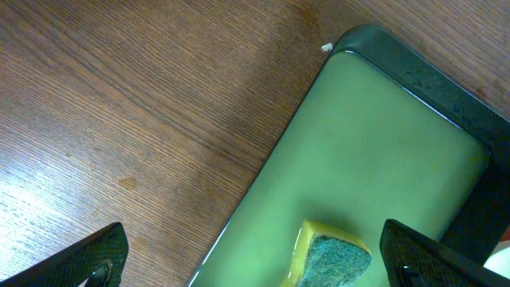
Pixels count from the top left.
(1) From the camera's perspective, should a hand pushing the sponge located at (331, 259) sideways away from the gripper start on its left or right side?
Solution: left
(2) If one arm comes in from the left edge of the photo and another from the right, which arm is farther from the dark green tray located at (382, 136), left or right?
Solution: left
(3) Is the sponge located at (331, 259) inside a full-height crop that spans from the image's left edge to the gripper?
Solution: no
